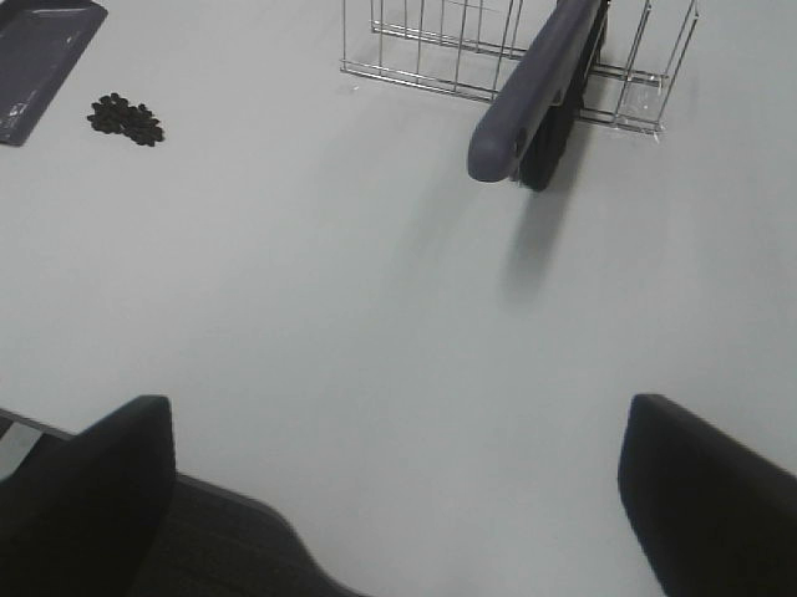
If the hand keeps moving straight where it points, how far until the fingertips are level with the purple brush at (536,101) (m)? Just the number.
0.268

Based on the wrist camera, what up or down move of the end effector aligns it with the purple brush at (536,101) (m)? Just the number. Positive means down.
-0.039

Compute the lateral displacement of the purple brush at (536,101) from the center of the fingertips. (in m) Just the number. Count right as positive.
+0.084

